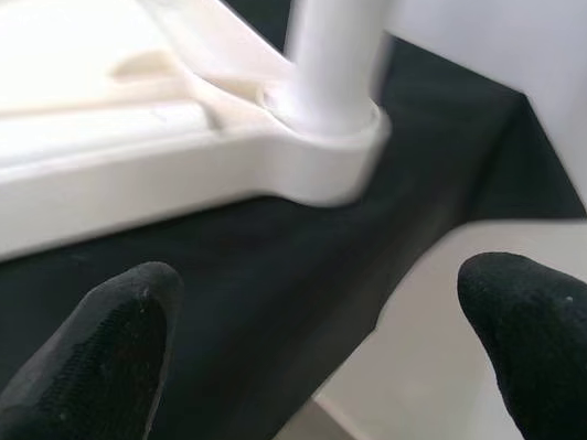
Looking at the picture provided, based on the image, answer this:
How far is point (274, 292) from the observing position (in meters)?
0.186

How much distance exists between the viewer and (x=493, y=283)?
0.290 feet

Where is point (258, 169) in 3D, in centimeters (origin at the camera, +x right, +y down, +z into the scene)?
(-1.6, -2.2, 20.2)

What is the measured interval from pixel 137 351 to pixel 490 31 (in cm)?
38.6

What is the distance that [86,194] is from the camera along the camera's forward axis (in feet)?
0.541

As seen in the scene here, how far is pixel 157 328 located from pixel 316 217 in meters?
0.141

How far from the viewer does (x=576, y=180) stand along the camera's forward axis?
36.9 centimetres

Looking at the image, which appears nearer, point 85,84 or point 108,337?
point 108,337

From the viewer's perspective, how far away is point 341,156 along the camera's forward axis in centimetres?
20.5

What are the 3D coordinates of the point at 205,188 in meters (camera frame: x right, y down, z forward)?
(-0.038, -0.013, 0.193)

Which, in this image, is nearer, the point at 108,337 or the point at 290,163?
the point at 108,337

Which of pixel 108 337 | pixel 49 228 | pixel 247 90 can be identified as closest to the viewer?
pixel 108 337

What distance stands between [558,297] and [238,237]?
142mm

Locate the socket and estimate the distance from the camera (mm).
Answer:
(322, 138), 202 mm

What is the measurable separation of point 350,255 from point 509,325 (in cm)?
13.3

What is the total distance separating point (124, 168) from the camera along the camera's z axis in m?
0.166

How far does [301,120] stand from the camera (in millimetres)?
200

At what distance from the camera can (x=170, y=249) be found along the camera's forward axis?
0.612ft
